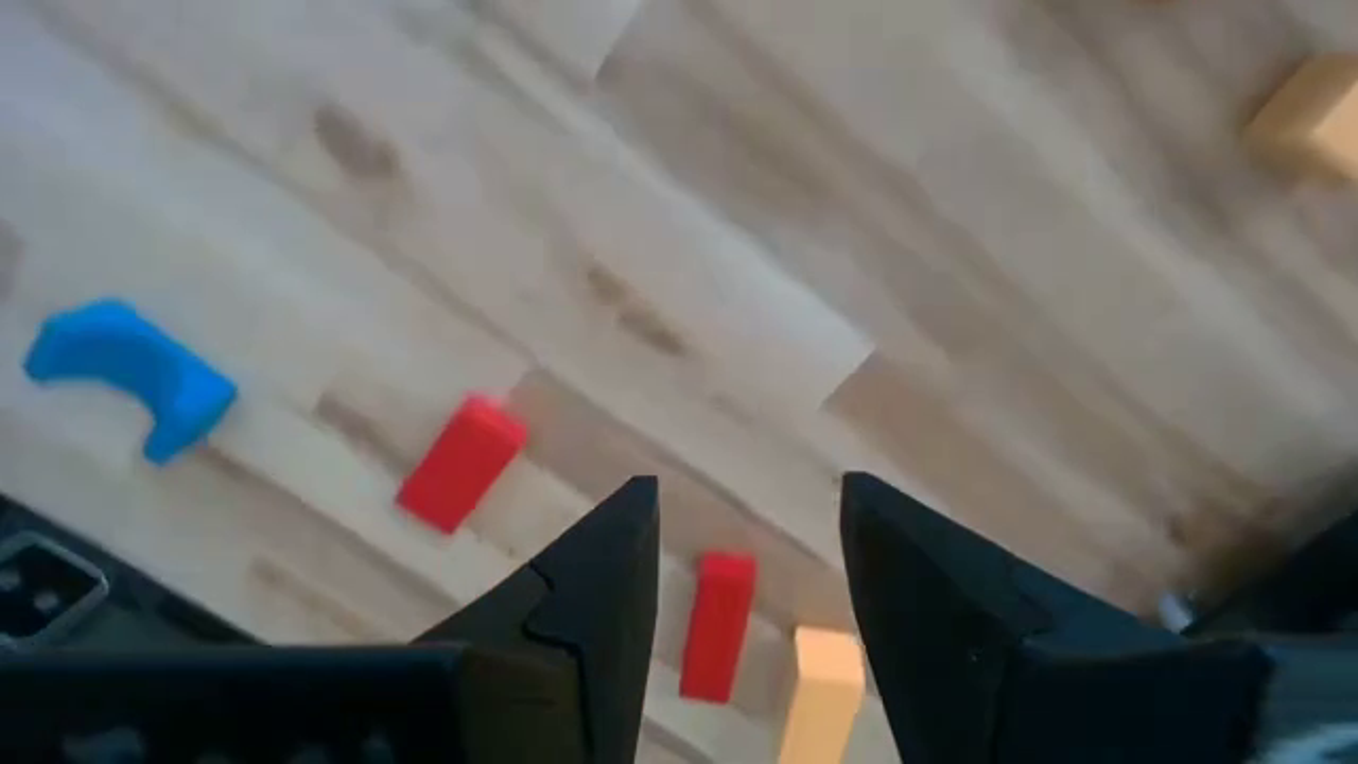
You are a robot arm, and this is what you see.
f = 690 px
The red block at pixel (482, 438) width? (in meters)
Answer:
Approx. 0.028 m
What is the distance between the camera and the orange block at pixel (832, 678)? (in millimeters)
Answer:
Approx. 301 mm
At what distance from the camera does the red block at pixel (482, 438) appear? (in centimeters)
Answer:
Approx. 28.5 cm
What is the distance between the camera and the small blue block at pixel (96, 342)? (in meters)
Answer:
Approx. 0.275 m
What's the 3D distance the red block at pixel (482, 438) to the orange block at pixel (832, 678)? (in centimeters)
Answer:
Approx. 18.4 cm
